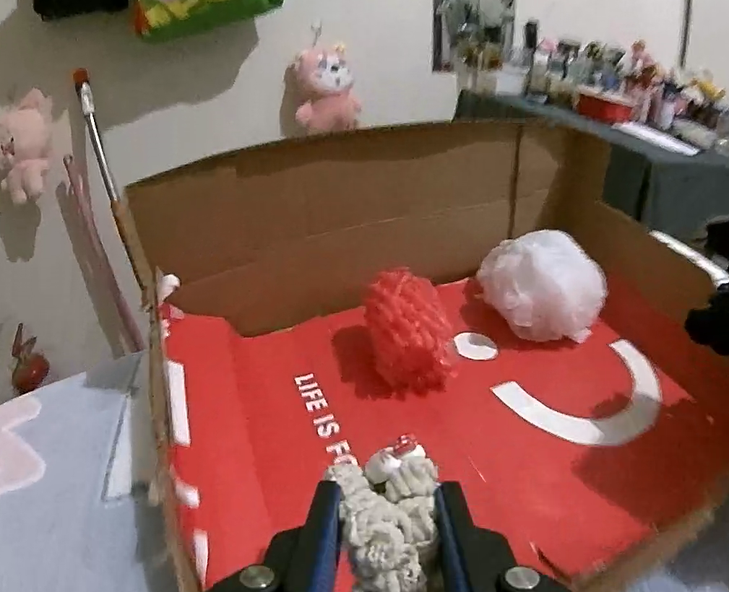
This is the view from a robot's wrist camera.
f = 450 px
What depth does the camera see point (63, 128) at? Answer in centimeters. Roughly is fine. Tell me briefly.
Depth: 83cm.
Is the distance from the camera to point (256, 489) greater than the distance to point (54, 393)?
No.
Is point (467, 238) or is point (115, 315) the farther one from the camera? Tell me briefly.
Farther: point (115, 315)
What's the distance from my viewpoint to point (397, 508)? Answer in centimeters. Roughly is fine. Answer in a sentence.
I'd say 11cm.
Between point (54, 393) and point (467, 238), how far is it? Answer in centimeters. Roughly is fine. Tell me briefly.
About 36cm, straight-line.
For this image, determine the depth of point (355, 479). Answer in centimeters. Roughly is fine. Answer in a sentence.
Its depth is about 12cm.
